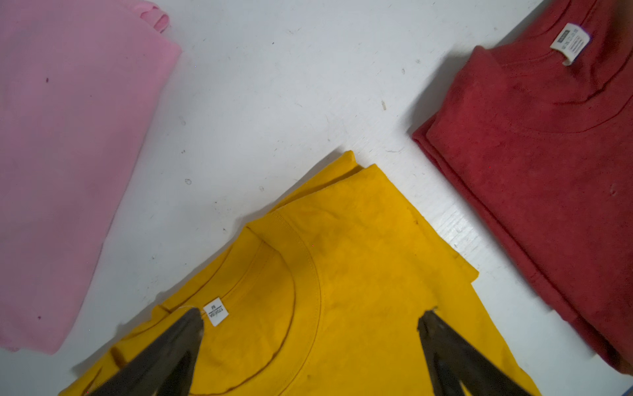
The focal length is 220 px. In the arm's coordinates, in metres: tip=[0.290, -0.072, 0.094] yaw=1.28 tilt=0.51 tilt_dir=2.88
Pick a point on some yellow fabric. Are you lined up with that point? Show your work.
Yellow fabric: pixel (360, 257)
Where the gripper would land: (315, 269)
Gap right in the image ≈ 0.034 m
Gap up in the image ≈ 0.009 m
Image right, in the arm's axes = (cos(yaw), sin(yaw)) = (cos(1.28), sin(1.28)) = (0.287, 0.958)
Image up, in the arm's axes = (-sin(yaw), cos(yaw)) = (-0.958, 0.287)
Move = gap right * image right + gap up * image up = 0.034 * (0.287, 0.958) + 0.009 * (-0.958, 0.287) = (0.001, 0.035) m
New position = tip + move = (0.290, -0.072) + (0.001, 0.035) = (0.291, -0.037) m
Length of the move = sqrt(0.001^2 + 0.035^2) = 0.035 m
Lined up (within 0.02 m)? 0.035 >= 0.02, so no
